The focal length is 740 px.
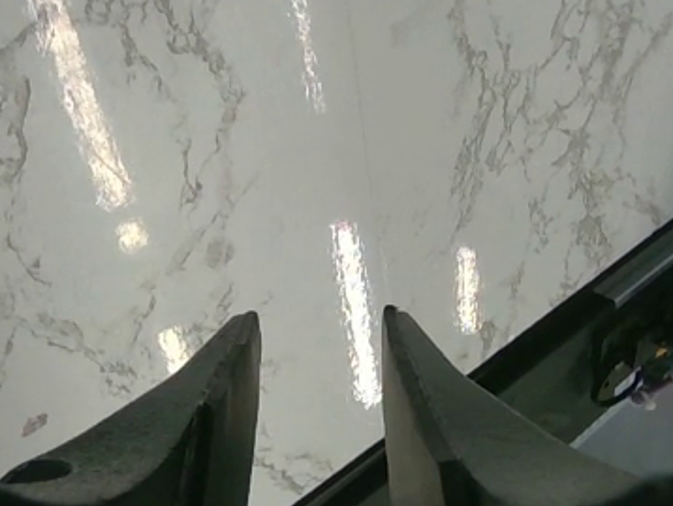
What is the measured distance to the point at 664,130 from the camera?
19.04 inches

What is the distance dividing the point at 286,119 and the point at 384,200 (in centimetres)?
7.4

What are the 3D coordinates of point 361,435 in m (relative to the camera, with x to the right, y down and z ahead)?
(0.014, 0.100, 0.407)

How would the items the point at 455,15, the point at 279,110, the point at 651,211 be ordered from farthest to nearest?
1. the point at 651,211
2. the point at 455,15
3. the point at 279,110

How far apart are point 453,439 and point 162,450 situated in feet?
0.107

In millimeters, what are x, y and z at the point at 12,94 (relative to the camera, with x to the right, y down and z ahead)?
(-98, -48, 218)

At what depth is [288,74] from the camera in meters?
0.279

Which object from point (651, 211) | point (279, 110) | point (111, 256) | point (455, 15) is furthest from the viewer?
point (651, 211)

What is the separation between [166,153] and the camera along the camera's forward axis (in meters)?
0.260

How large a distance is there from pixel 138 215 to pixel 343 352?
0.469 ft

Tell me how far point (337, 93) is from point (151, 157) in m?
0.083

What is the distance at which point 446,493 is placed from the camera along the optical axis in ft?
0.238

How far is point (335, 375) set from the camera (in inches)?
14.60

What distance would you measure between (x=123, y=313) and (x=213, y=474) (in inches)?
7.73

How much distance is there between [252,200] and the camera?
0.961 feet

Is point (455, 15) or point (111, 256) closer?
point (111, 256)

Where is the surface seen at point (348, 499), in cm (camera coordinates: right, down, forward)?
(0.7, 14.1, 42.6)

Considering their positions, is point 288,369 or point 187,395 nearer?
point 187,395

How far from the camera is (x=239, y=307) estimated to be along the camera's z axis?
1.023 feet

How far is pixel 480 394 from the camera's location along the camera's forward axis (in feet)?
0.335

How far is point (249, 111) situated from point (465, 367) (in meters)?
0.237

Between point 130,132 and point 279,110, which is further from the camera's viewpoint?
point 279,110

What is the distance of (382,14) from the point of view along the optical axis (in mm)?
295
